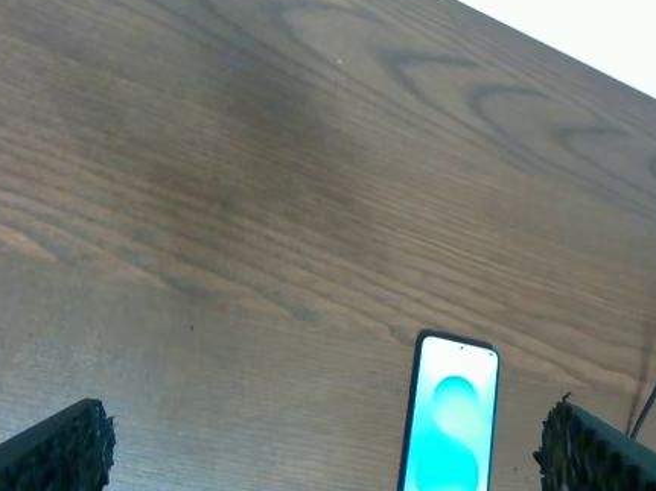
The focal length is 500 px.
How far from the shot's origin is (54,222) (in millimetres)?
324

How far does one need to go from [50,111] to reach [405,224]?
278 mm

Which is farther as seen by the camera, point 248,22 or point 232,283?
point 248,22

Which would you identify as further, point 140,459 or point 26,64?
point 26,64

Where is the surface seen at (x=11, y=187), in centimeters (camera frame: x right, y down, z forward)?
(-20.5, -3.7, 32.0)

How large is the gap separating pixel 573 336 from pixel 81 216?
0.425 metres

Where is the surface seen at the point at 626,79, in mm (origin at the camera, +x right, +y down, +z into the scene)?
(345, -191, 567)

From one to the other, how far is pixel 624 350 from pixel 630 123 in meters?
0.260

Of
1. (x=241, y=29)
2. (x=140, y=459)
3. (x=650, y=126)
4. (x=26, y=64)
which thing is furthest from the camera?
(x=650, y=126)

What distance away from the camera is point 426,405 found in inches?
14.94

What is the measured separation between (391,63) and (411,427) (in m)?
0.317

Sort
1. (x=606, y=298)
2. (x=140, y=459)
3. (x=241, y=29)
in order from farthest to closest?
(x=606, y=298) > (x=241, y=29) > (x=140, y=459)

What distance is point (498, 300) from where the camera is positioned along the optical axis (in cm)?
43.4

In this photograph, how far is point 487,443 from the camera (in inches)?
15.30

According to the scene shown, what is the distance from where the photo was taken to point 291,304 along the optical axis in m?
0.368

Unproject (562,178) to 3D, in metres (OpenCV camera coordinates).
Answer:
(0.237, -0.068, 0.498)

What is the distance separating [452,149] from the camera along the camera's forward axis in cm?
45.6

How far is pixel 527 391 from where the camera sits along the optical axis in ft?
1.387

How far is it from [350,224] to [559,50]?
1.112 ft

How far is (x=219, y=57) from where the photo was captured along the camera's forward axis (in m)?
0.395

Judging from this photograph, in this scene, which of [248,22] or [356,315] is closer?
[356,315]

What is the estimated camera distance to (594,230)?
0.496m

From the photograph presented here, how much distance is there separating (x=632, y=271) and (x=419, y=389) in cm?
28.4
